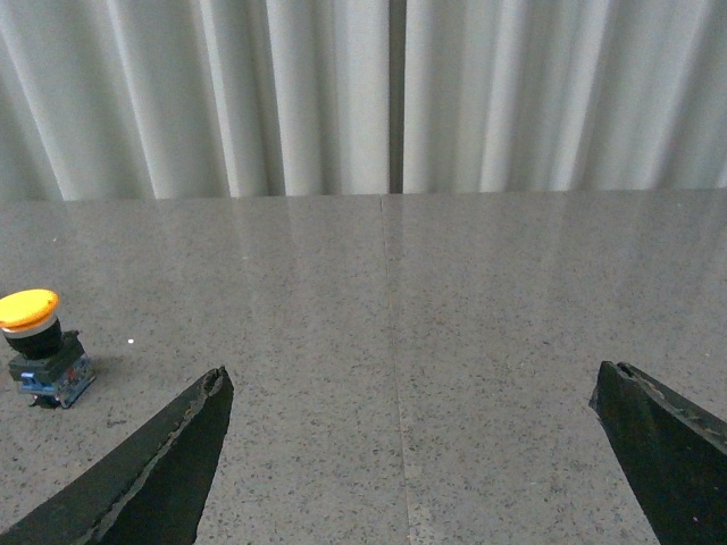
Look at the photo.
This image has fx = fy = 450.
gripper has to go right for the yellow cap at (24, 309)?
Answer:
no
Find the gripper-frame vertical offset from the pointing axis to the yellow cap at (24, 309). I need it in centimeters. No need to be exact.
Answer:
8 down
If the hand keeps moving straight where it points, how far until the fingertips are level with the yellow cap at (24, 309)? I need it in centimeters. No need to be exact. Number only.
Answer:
15
